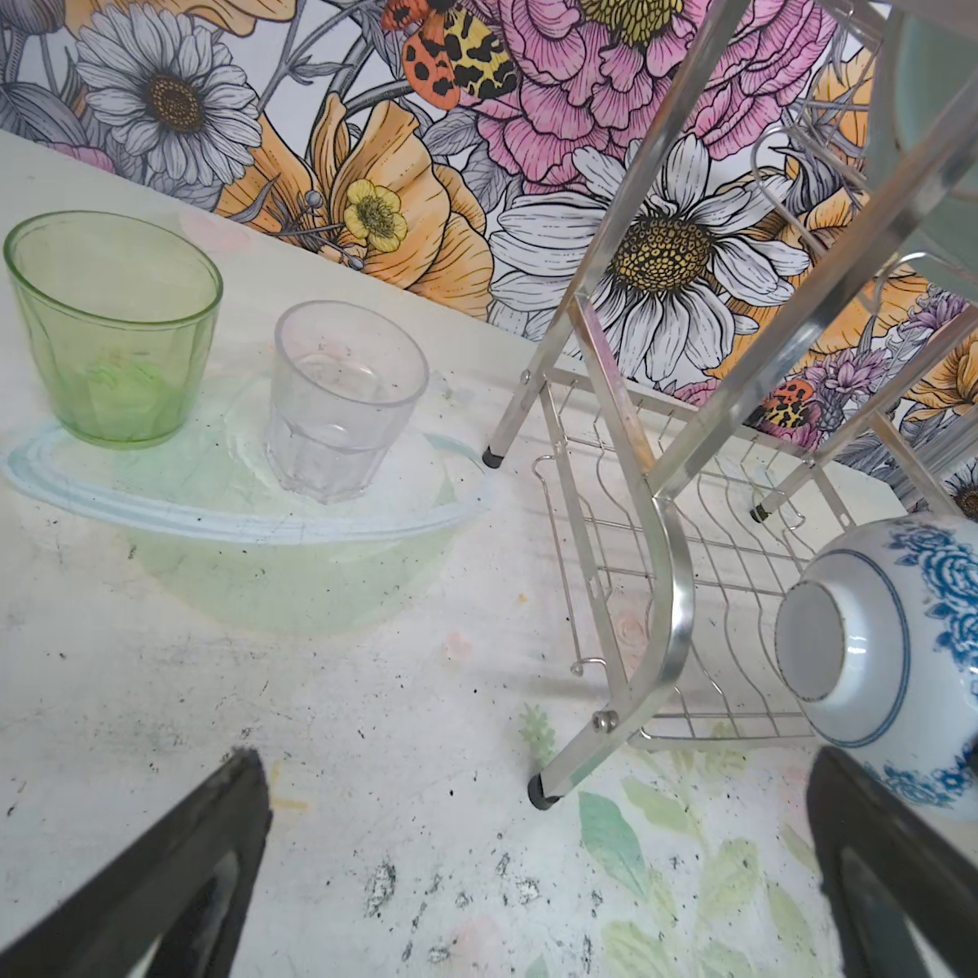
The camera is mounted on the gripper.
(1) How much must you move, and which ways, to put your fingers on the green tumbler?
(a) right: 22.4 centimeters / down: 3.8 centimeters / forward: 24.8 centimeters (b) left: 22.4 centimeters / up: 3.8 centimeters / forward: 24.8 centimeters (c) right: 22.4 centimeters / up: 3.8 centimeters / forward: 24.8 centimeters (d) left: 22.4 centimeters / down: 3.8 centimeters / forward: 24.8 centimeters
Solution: b
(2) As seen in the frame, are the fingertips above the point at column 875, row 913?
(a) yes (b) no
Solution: a
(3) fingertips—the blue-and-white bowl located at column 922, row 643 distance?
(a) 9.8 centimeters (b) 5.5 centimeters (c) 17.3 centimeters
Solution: c
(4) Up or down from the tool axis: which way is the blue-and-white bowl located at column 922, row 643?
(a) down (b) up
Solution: a
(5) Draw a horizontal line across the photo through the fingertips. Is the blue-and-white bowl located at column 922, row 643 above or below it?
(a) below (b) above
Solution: b
